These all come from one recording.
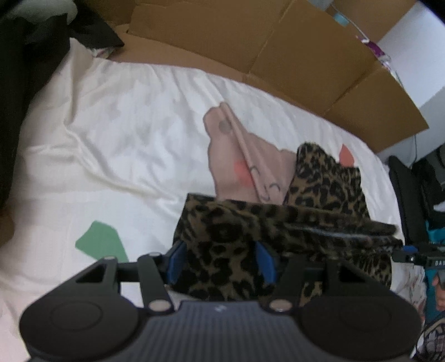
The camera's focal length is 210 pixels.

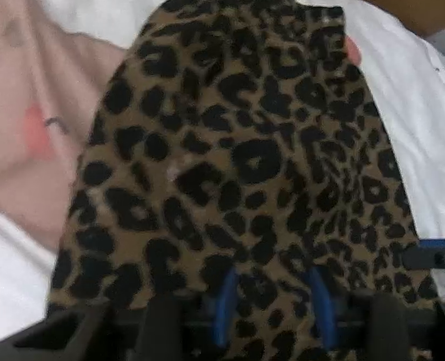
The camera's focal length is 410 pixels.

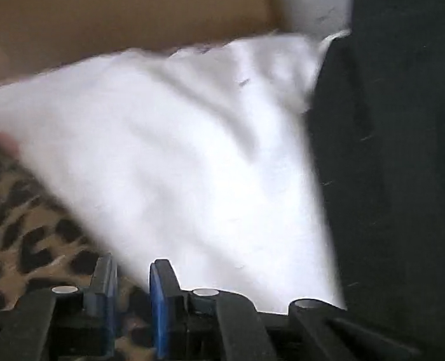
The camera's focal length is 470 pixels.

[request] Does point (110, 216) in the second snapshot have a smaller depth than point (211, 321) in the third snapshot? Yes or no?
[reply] no
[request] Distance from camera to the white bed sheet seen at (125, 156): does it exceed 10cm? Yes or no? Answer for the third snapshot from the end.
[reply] yes
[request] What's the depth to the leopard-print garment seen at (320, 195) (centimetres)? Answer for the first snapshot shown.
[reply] 24cm
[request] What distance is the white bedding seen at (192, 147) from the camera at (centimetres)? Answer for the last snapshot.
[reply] 26cm
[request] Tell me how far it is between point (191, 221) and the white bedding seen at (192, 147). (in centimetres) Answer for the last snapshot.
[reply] 5cm
